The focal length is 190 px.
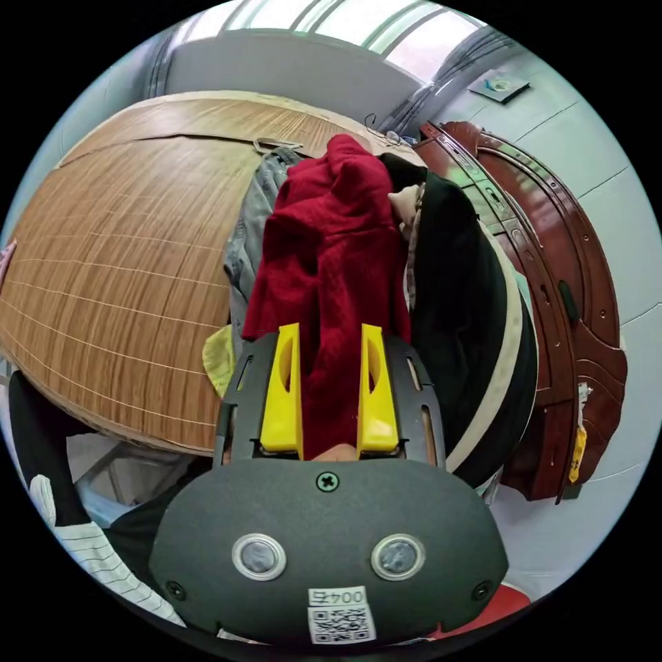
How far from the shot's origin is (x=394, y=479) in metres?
0.04

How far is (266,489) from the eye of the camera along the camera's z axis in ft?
0.14

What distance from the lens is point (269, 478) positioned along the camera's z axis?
45 mm

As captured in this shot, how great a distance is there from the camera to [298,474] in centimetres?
4.7

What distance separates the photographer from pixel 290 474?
4.6cm

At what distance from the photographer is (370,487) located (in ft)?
0.14

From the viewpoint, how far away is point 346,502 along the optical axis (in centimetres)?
4.0
